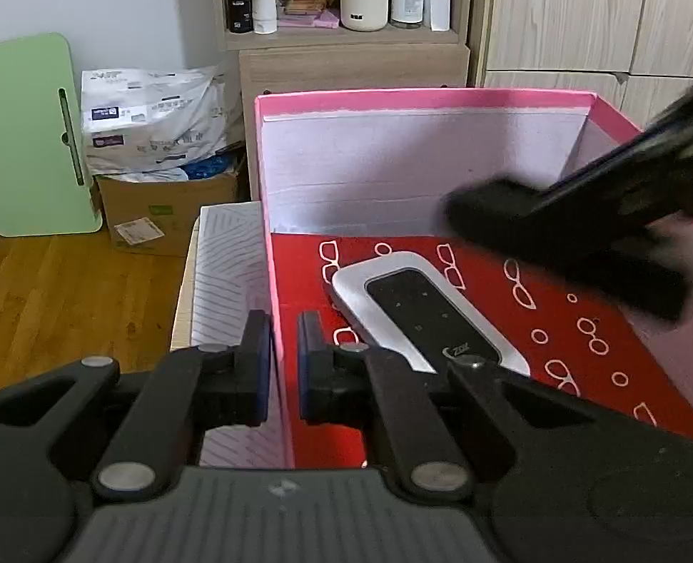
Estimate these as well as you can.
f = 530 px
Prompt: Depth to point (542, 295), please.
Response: 27.5 cm

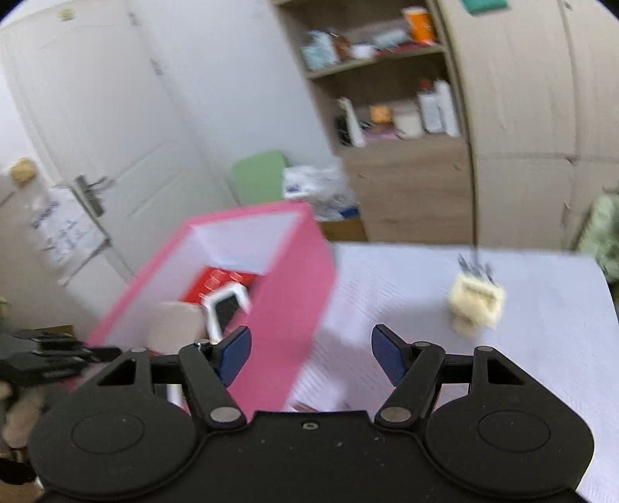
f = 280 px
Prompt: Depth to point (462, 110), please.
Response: 73.1 cm

